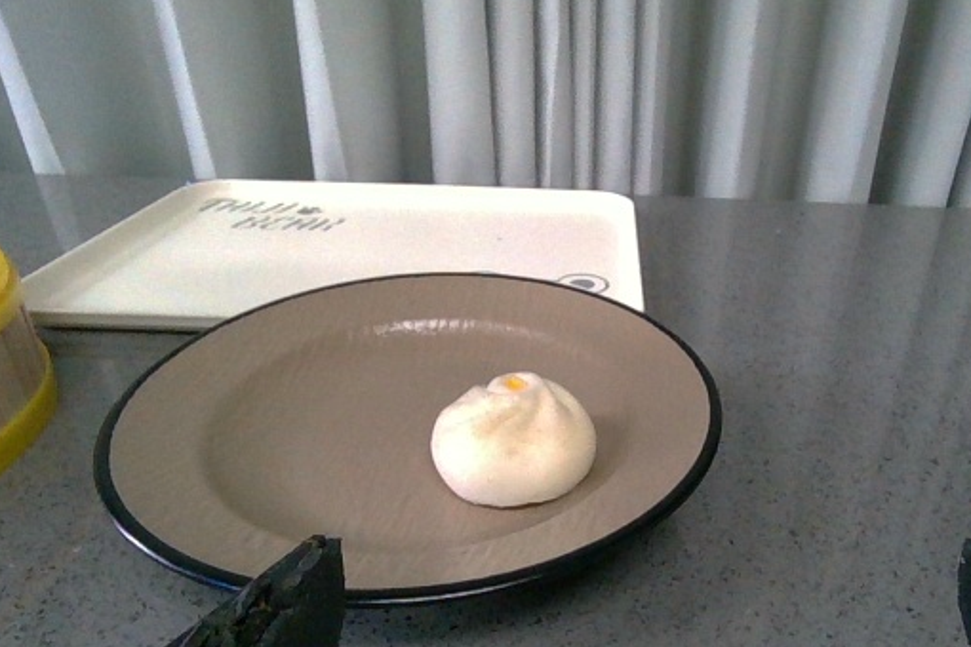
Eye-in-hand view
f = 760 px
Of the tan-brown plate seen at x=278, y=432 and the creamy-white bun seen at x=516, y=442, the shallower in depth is the creamy-white bun.
